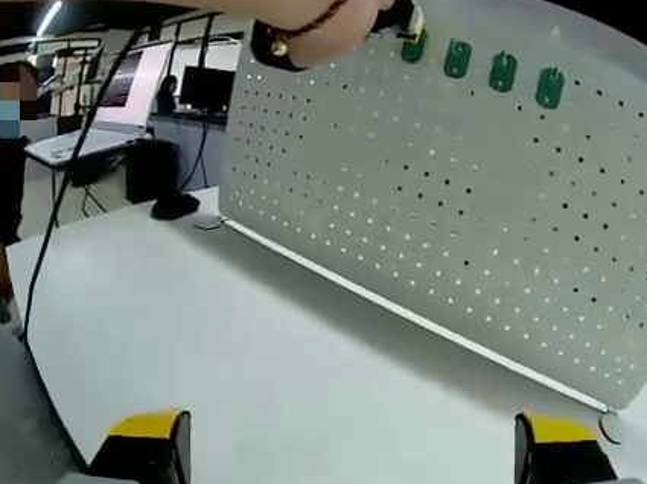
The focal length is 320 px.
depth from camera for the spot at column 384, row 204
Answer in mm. 377 millimetres.
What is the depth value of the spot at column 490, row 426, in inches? Maybe 9.5 inches.
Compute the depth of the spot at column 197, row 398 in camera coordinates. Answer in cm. Around 23.2 centimetres.
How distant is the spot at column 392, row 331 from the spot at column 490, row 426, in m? It's about 0.163 metres.
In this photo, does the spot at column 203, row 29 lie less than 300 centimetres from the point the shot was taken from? Nope
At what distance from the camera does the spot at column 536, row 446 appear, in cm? Close to 6.6 centimetres.
